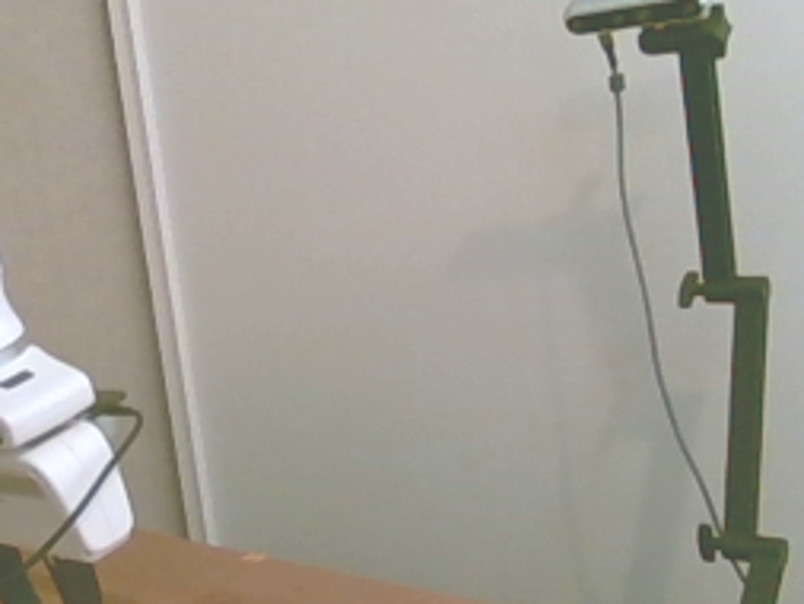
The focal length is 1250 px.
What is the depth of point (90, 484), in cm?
71.7
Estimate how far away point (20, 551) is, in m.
0.83
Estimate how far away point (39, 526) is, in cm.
74.8
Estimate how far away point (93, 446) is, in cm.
72.3
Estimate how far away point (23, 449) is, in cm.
70.9
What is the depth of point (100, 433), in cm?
72.8
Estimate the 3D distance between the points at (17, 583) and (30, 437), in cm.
16.4
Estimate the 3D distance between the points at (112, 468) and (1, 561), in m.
0.14
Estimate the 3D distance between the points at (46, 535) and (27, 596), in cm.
10.3
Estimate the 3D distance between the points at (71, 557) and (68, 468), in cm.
8.5
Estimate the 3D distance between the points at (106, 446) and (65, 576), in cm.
9.8
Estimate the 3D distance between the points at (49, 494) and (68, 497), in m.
0.02
